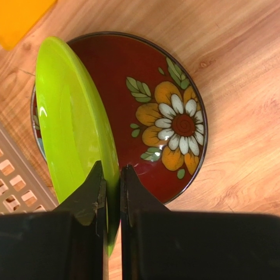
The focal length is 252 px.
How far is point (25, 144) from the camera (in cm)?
28.0
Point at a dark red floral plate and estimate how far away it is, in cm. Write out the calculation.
Location: (151, 116)
Edge pixels: (119, 32), (184, 189)
Apparent size = √((184 − 119)² + (189 − 32)²) = 170 px
Real size ≈ 13.3 cm
Depth = focal length × real size / apparent size = 252 × 13.3 / 170 = 19.7 cm
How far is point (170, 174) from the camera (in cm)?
21.4
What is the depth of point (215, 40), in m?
0.18
